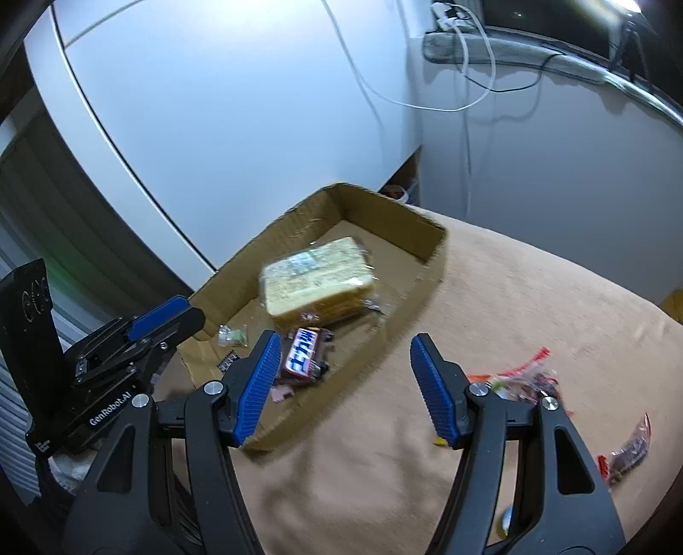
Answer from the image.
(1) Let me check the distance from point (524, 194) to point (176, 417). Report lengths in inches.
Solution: 30.3 inches
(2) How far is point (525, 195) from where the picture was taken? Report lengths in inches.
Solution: 22.0 inches
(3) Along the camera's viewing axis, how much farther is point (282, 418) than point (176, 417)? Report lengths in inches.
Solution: 3.8 inches
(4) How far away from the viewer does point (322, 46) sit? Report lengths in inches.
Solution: 11.8 inches
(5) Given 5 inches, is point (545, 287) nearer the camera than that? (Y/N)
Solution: N
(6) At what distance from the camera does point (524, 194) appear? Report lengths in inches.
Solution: 22.0 inches
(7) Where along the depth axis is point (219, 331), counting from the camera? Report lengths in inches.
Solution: 10.7 inches
